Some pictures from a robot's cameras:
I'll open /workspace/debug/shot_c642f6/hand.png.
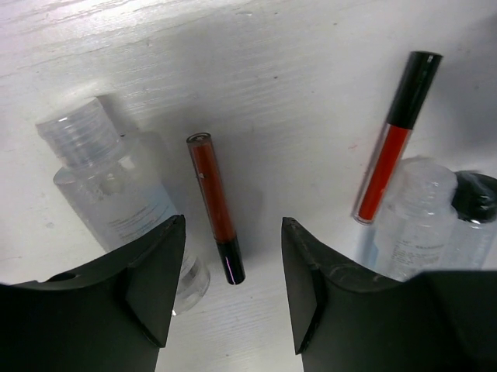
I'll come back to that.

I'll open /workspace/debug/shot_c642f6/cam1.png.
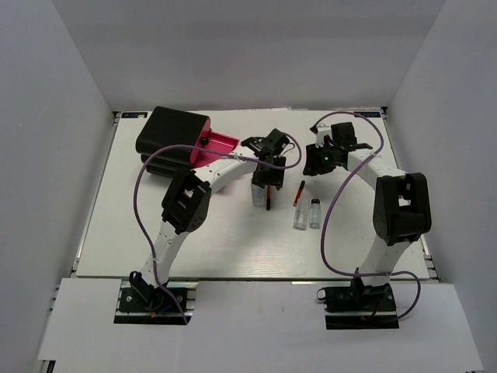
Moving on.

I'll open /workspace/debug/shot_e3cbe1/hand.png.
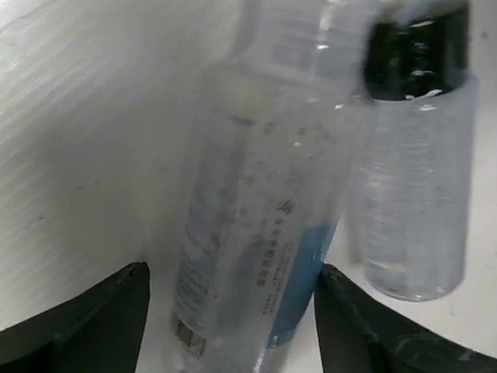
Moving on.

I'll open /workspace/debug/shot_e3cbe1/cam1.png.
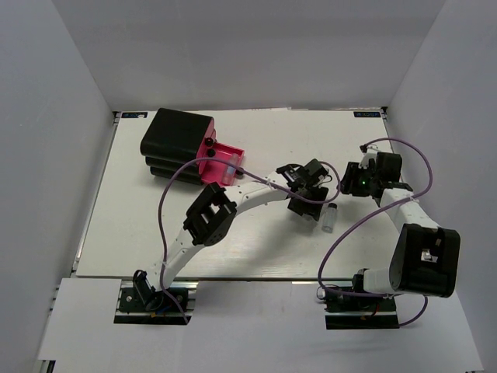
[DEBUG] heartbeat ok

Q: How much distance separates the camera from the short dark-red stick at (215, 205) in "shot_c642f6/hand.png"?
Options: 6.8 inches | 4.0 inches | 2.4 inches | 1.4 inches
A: 6.8 inches
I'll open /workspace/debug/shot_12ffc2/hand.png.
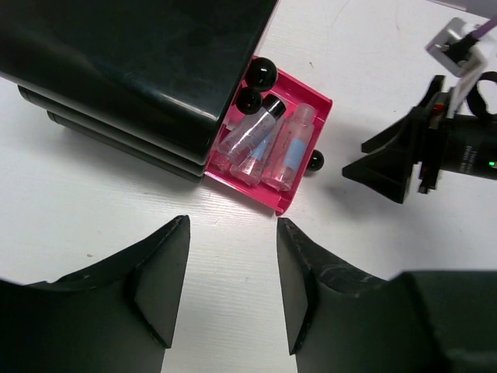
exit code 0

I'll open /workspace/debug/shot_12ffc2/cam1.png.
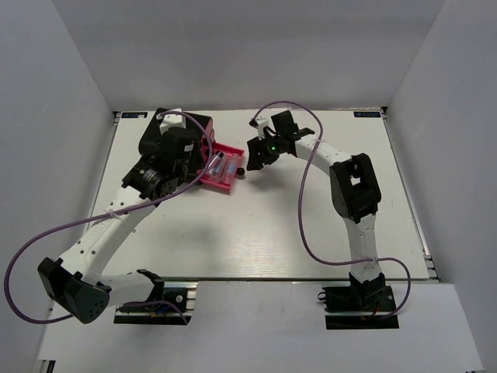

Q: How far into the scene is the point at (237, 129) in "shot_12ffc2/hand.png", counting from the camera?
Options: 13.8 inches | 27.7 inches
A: 13.8 inches
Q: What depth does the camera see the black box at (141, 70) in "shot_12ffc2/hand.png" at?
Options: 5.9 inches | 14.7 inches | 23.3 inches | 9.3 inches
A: 9.3 inches
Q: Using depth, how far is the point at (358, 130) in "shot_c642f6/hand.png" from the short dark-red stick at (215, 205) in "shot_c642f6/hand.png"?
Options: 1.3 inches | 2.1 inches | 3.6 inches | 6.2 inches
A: 3.6 inches
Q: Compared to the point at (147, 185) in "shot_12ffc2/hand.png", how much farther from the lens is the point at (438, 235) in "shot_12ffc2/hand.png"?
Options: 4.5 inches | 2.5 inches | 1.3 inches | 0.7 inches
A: 2.5 inches
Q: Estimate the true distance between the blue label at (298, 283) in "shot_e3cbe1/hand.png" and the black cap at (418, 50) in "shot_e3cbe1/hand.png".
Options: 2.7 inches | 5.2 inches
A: 2.7 inches
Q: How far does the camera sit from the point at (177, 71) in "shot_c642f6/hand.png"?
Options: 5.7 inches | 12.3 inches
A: 5.7 inches
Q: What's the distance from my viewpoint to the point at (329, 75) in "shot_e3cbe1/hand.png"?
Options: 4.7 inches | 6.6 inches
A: 4.7 inches
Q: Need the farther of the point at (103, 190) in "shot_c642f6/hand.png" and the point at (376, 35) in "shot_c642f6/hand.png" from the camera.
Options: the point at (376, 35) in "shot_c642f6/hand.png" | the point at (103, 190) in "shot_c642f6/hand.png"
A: the point at (376, 35) in "shot_c642f6/hand.png"
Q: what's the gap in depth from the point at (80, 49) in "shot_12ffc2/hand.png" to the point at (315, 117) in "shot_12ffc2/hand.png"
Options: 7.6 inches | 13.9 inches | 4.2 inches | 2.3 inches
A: 7.6 inches
